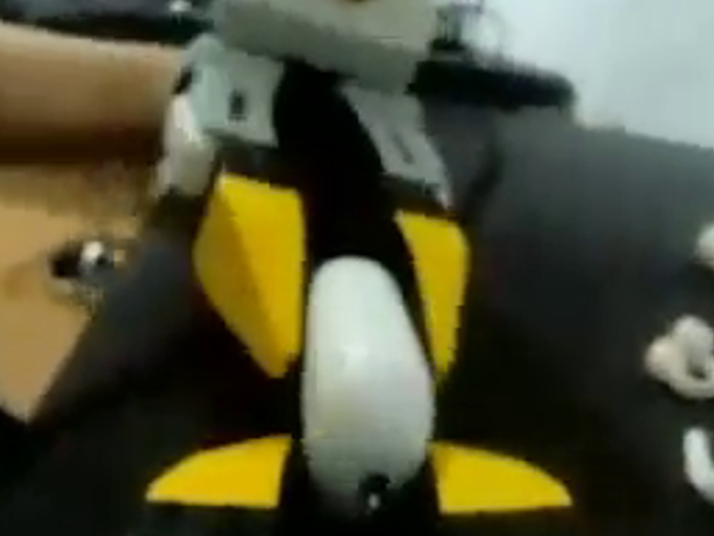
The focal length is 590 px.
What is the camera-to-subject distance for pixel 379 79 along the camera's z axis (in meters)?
0.21

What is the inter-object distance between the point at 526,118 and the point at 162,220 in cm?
51.4

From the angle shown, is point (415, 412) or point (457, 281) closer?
point (415, 412)

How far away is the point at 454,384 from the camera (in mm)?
165

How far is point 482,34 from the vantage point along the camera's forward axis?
1899 millimetres

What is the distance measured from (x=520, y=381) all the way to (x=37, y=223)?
2210 mm

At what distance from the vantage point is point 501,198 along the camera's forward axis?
1.109 feet

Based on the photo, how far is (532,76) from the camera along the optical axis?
1.22m

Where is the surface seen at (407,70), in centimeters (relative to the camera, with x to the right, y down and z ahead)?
(1.9, -7.3, 21.0)

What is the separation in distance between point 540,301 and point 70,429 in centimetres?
17.1

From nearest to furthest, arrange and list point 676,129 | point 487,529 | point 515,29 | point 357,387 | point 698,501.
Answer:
point 487,529
point 357,387
point 698,501
point 676,129
point 515,29

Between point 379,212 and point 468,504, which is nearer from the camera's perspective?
point 468,504

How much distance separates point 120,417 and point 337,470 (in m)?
0.06

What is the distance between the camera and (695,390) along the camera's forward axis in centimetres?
16.5

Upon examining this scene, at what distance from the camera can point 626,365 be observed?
0.18 meters

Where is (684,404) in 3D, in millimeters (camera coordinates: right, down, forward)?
(103, 47, 163)

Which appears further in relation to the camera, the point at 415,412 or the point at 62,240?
the point at 62,240

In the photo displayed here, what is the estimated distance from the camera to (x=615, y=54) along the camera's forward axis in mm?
1066

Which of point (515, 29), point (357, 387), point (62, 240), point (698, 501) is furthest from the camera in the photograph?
point (62, 240)

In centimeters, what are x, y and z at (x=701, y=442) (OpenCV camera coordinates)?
(9.4, 5.2, 13.8)

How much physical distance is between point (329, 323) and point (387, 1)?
12.7cm

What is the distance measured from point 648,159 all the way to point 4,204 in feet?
7.58

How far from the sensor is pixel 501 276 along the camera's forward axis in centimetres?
23.8
